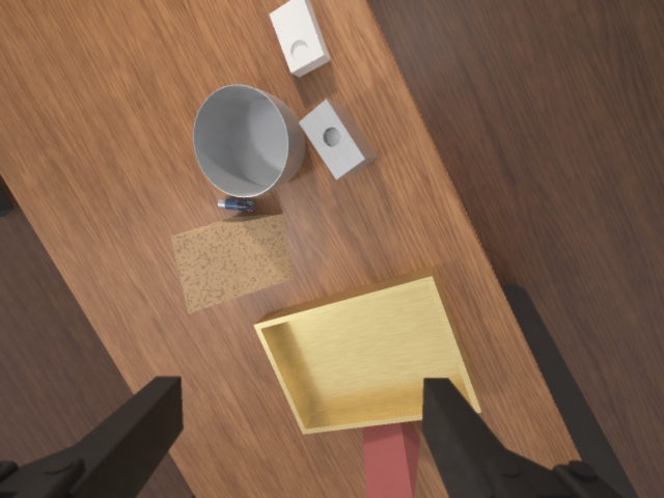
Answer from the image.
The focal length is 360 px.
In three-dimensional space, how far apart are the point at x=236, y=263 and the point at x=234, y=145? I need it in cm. 14.9 centimetres.
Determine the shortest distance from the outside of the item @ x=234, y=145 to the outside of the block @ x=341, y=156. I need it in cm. 1.5 centimetres.
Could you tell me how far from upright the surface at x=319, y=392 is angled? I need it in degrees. 90 deg.
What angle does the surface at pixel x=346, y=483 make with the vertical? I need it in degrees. 90 deg.
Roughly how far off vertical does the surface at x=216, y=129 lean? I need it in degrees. 6 deg.
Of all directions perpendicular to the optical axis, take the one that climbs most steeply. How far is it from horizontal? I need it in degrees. 23 deg.
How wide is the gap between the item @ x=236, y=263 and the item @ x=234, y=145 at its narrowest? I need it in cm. 3.1 centimetres.
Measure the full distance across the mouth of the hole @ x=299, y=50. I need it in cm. 2.0 centimetres.
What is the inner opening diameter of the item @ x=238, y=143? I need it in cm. 11.3 centimetres.
